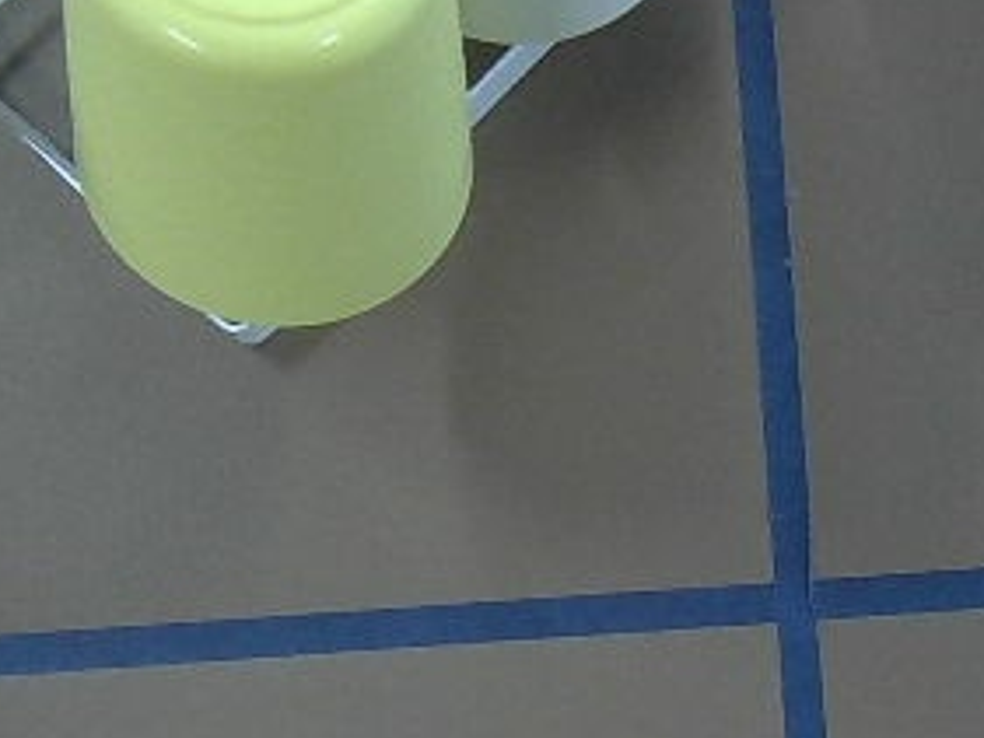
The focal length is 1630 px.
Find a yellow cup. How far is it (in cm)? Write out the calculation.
Pixel: (264, 47)
Endpoints: (67, 55), (457, 18)
Size in the image = √((457 - 67)² + (55 - 18)²) = 392 px
Real size ≈ 6.2 cm
Depth = focal length · real size / size in the image = 1630 · 6.2 / 392 = 25.8 cm
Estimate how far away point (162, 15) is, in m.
0.241
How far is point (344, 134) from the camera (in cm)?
26.6
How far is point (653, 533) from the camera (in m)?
0.395
